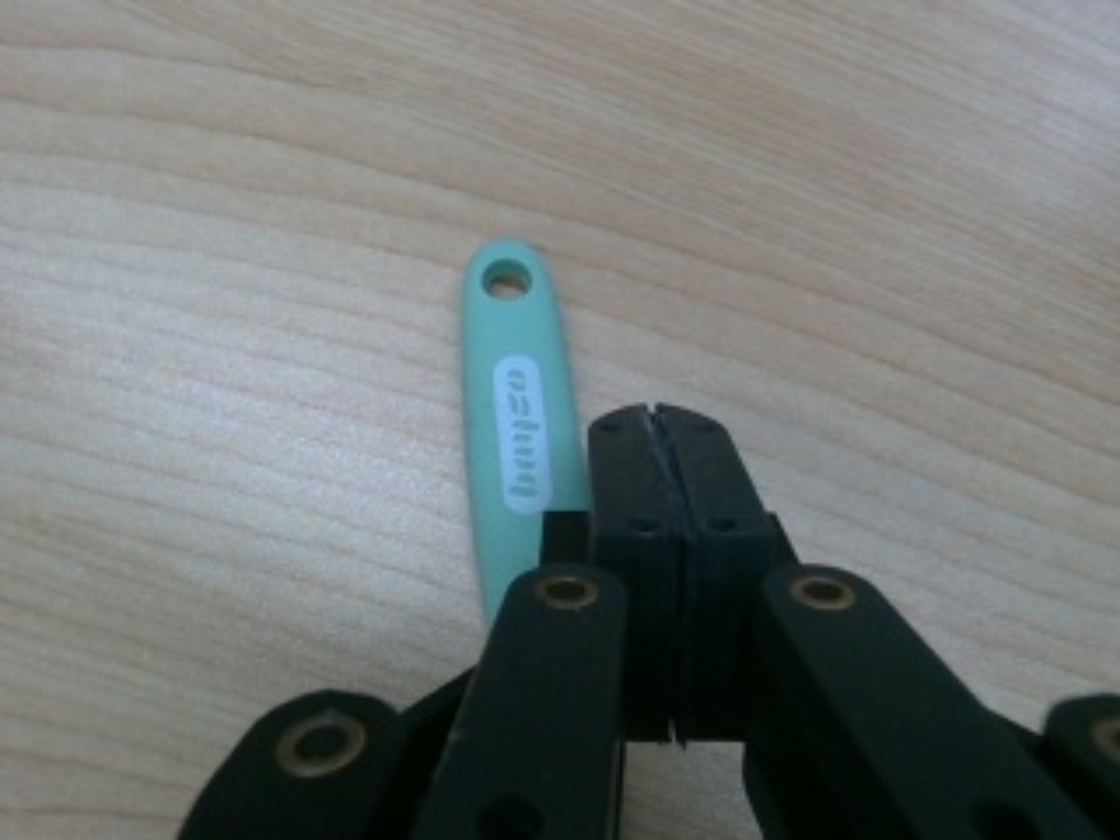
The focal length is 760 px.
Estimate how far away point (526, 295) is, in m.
0.122
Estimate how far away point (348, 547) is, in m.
0.114
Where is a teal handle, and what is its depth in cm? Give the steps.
Pixel: (523, 446)
Opposite edges: (468, 432), (576, 424)
Apparent size = sqrt((576 - 468)^2 + (432 - 424)^2) = 108 px
Actual size: about 1.6 cm
Distance from the camera = focal length * actual size / apparent size = 760 * 1.6 / 108 = 11.3 cm
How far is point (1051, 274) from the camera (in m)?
0.139
